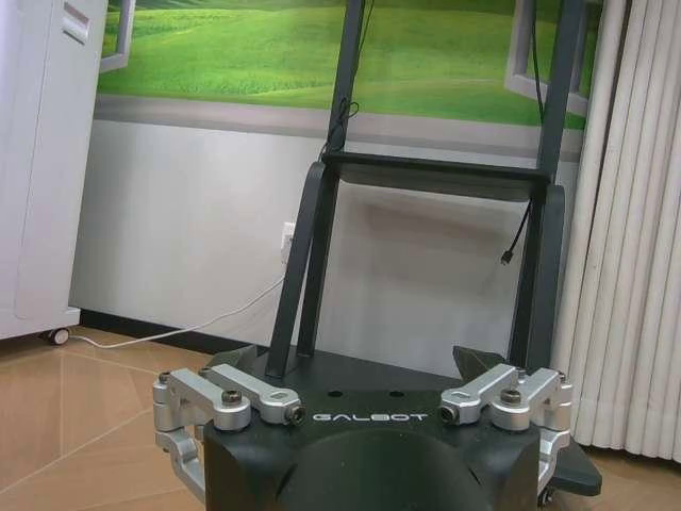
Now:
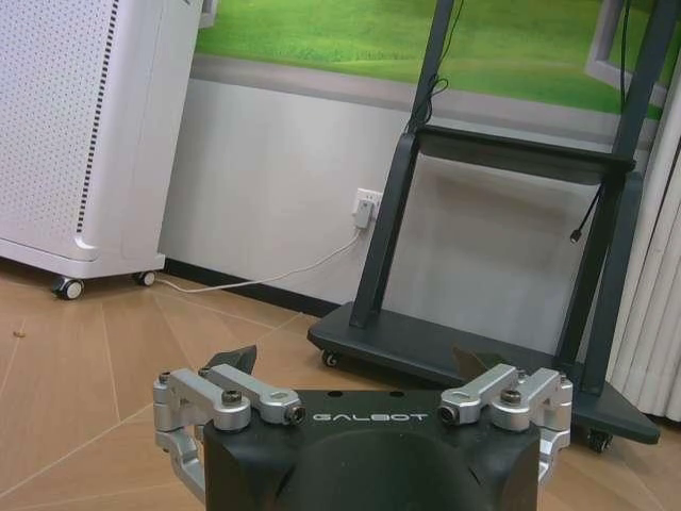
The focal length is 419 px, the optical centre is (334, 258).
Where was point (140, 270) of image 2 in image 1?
[50, 328]
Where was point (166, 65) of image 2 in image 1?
[58, 107]
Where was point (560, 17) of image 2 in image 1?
[473, 34]
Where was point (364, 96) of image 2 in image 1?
[284, 126]
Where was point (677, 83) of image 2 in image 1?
[595, 90]
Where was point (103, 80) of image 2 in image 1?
out of view
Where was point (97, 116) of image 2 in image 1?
out of view
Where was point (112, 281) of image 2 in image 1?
[15, 343]
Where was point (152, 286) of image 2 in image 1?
[65, 345]
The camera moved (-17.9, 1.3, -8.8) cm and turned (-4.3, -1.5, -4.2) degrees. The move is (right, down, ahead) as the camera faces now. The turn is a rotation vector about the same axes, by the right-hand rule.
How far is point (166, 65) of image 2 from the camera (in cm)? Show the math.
Same point in image 1: (58, 107)
Lens distortion: small
Corrected for the turn = (58, 107) rotated by (4.3, 1.5, 4.2) degrees = (78, 53)
Disparity in x = 78 - 166 = -88 px
Pixels from centre = 78 - 334 = -256 px
Depth = (focal length · move right - pixels from centre · move ahead) / disparity = (419 · (-17.9) - (-256) · (-8.8)) / (-88) = (-7500.1 - 2252.8) / (-88) = -9752.9 / (-88) = 110.8 cm
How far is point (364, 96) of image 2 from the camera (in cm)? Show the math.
Same point in image 1: (284, 126)
Lens distortion: small
Corrected for the turn = (284, 126) rotated by (4.3, 1.5, 4.2) degrees = (305, 88)
Disparity in x = 305 - 364 = -59 px
Pixels from centre = 305 - 334 = -29 px
Depth = (focal length · move right - pixels from centre · move ahead) / disparity = (419 · (-17.9) - (-29) · (-8.8)) / (-59) = (-7500.1 - 255.2) / (-59) = -7755.3 / (-59) = 131.4 cm
